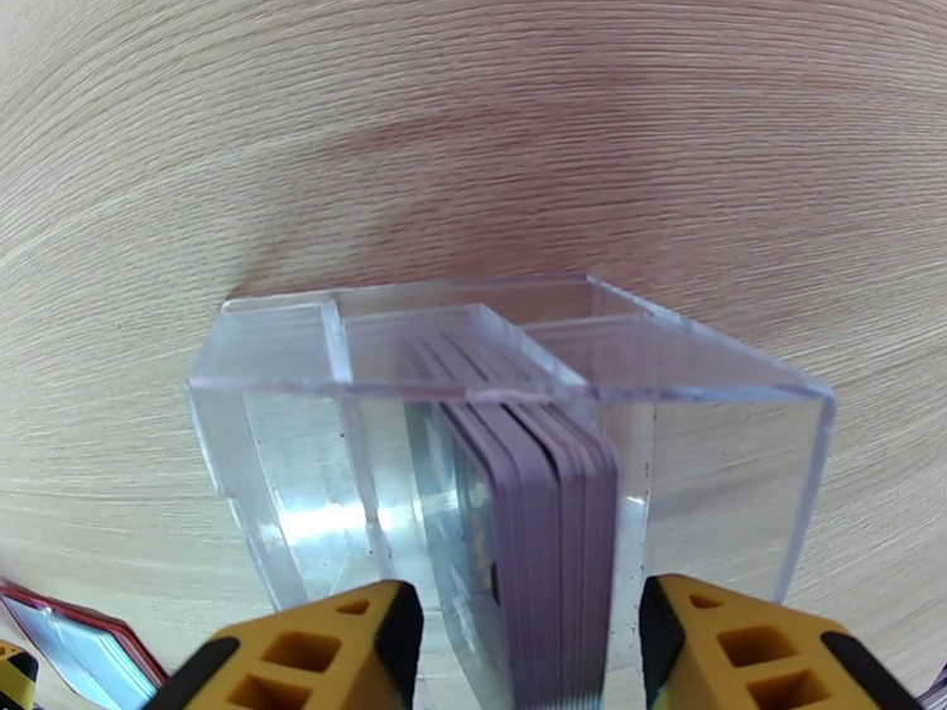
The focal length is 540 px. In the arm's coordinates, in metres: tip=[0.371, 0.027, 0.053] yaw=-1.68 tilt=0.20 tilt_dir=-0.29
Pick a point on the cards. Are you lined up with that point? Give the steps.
Cards: at (543, 473)
Where the gripper would land: (525, 477)
Error right in the picture ≈ 0.000 m
Error up in the picture ≈ 0.040 m
Picture right, in the arm's axes = (cos(yaw), sin(yaw)) = (cos(-1.68), sin(-1.68)) = (-0.109, -0.994)
Picture up, in the arm's axes = (-sin(yaw), cos(yaw)) = (0.994, -0.109)
Move = error right × picture right + error up × picture up = 0.000 × (-0.109, -0.994) + 0.040 × (0.994, -0.109) = (0.040, -0.004) m
New position = tip + move = (0.371, 0.027) + (0.040, -0.004) = (0.411, 0.023) m
Length of the move = √(0.040² + (-0.004)²) = 0.040 m
Lined up (within 0.02 m)? 0.040 ≥ 0.02, so no
